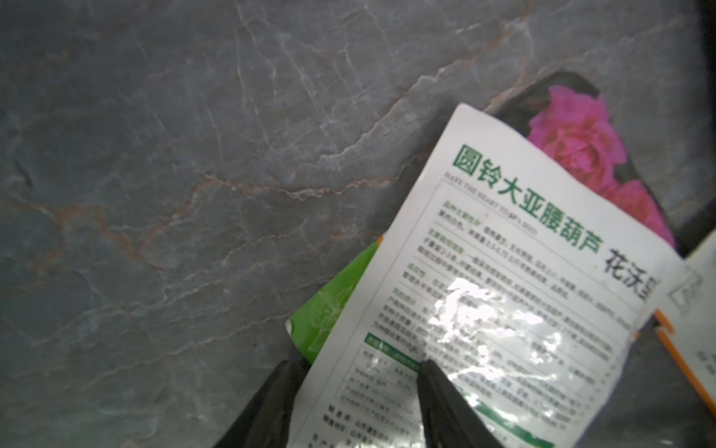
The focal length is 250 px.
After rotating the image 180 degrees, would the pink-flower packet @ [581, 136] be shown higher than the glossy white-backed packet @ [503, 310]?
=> no
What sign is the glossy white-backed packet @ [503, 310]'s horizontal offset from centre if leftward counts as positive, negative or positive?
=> negative
